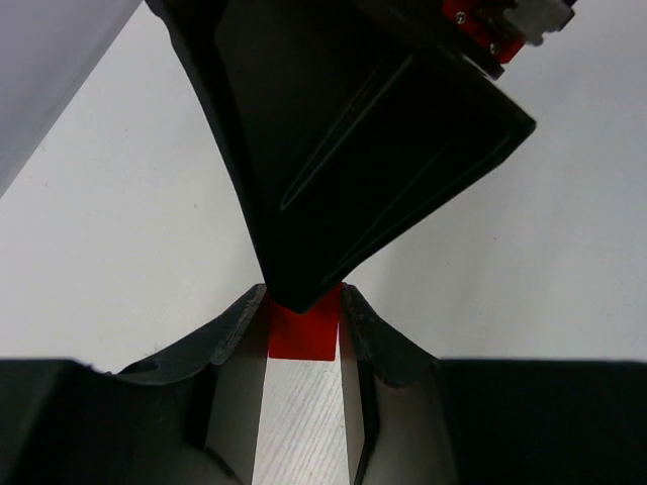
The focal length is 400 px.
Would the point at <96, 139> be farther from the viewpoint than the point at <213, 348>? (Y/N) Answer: Y
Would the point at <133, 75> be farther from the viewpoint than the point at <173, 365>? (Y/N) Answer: Y
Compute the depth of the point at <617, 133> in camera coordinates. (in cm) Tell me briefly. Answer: I'd estimate 33.5 cm.
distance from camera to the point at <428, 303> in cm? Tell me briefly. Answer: Maybe 31.9 cm.
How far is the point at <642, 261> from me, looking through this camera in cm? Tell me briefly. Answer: Roughly 30.3 cm.
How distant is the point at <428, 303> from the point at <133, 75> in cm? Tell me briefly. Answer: Estimated: 40.3 cm.
